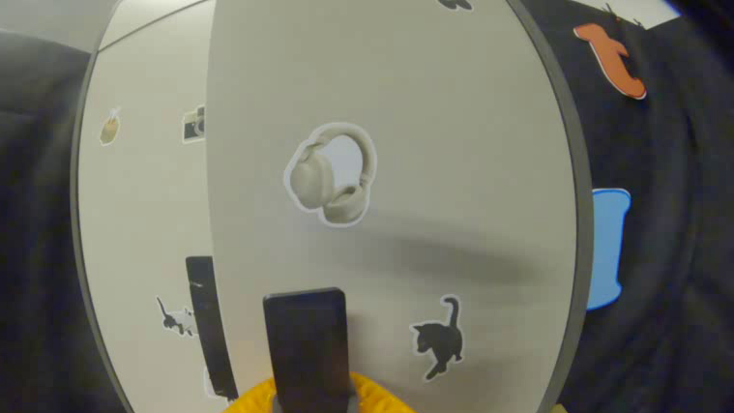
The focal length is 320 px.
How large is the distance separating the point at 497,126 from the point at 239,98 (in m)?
0.135

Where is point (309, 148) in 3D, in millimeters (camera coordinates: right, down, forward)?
(-27, -32, 146)

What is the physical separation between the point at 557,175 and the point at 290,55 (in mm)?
162

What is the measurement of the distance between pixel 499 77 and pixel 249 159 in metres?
0.145

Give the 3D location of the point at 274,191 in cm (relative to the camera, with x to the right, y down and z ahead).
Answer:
(-4.4, -0.9, 14.4)

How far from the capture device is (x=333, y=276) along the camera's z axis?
14.3 cm

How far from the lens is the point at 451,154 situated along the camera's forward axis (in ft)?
0.485

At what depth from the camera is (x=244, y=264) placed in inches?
5.66

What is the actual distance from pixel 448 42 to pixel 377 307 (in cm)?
17.0

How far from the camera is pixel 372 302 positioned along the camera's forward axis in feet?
0.471

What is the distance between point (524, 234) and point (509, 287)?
3.2cm

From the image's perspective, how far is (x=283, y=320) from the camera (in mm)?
97

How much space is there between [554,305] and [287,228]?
0.157m

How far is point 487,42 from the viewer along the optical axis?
0.156 metres

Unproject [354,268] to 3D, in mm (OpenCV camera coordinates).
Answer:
(-6, 33, 144)

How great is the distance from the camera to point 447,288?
0.145 metres

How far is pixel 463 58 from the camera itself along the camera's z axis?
15.1cm

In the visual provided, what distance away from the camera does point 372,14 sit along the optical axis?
0.154 m
